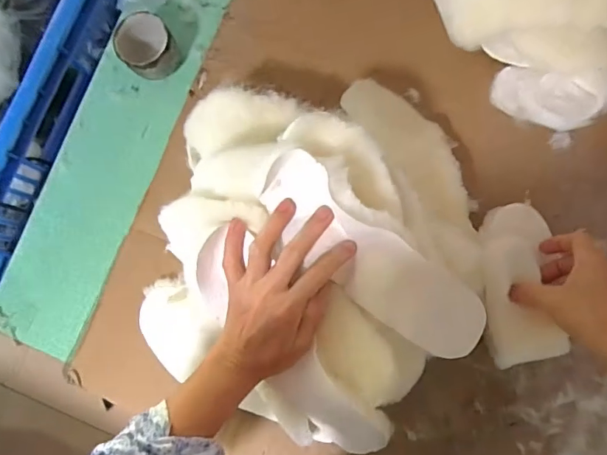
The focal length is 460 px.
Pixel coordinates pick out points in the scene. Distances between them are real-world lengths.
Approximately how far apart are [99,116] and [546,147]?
516mm

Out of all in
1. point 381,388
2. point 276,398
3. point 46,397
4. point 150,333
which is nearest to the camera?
point 381,388

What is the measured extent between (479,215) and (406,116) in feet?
0.412

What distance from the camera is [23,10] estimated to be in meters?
0.572

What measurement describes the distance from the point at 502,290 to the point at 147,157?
42.7cm

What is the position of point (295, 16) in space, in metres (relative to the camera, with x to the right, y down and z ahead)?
(-0.009, -0.251, 0.569)

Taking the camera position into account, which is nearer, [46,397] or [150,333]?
[150,333]

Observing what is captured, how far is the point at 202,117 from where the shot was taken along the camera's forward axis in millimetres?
467

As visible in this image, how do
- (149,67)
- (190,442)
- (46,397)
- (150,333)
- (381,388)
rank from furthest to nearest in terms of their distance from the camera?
(46,397), (149,67), (150,333), (381,388), (190,442)

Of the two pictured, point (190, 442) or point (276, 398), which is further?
point (276, 398)

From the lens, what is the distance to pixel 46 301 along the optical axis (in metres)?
0.543

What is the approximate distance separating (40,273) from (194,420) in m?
0.312

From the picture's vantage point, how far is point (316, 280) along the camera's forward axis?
38.4 cm

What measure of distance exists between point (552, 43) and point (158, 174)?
0.441 m

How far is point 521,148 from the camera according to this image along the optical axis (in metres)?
0.499

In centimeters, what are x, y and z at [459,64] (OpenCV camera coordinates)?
(17.5, -18.1, 52.5)

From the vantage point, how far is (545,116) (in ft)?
1.515

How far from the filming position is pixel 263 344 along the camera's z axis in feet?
1.256

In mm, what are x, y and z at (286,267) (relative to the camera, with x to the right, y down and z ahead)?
(-13, 33, 376)

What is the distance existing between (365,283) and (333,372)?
0.082 m

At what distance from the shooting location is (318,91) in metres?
0.540

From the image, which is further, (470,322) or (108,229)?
(108,229)

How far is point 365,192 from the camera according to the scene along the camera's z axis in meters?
0.383
